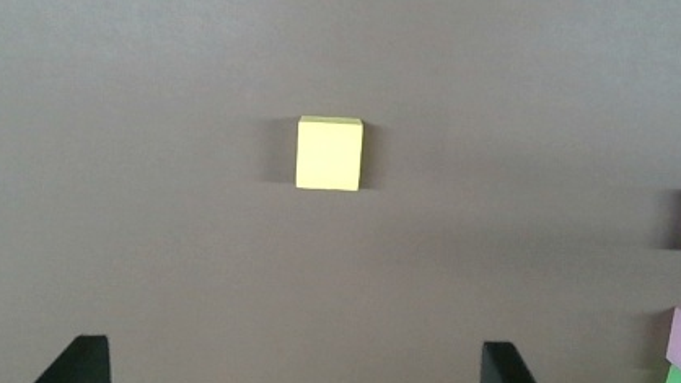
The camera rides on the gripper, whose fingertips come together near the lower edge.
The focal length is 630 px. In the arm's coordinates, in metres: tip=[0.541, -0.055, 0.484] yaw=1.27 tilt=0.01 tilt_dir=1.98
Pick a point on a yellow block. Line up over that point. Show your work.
Yellow block: at (328, 140)
Where the gripper would land: (322, 164)
Offset right in the image ≈ 0.006 m
Offset up in the image ≈ 0.022 m
Image right, in the arm's axes = (cos(yaw), sin(yaw)) = (cos(1.27), sin(1.27)) = (0.296, 0.955)
Image up, in the arm's axes = (-sin(yaw), cos(yaw)) = (-0.955, 0.296)
Move = offset right * image right + offset up * image up = 0.006 * (0.296, 0.955) + 0.022 * (-0.955, 0.296) = (-0.019, 0.012) m
New position = tip + move = (0.541, -0.055) + (-0.019, 0.012) = (0.522, -0.043) m
Distance to move = sqrt((-0.019)^2 + 0.012^2) = 0.022 m
Lined up already (within 0.02 m)? 0.022 >= 0.02, so no
